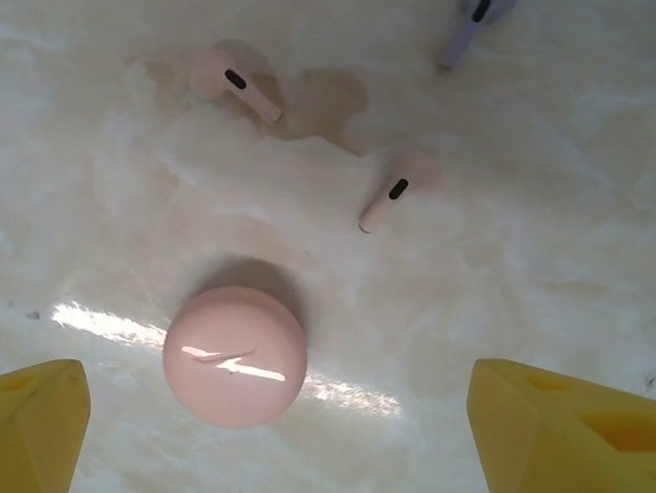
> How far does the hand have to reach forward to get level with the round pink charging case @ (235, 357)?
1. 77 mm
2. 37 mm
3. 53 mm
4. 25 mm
3.
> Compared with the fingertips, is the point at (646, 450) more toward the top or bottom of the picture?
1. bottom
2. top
1.
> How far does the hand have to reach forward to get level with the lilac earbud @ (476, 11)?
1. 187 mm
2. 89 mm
2.
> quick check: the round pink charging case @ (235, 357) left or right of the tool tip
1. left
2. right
1.
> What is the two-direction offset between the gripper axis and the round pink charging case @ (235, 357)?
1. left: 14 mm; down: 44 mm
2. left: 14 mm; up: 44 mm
1.
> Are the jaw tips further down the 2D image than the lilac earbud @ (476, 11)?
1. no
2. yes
2.
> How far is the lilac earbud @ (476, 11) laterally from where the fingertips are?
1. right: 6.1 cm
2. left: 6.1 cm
1.
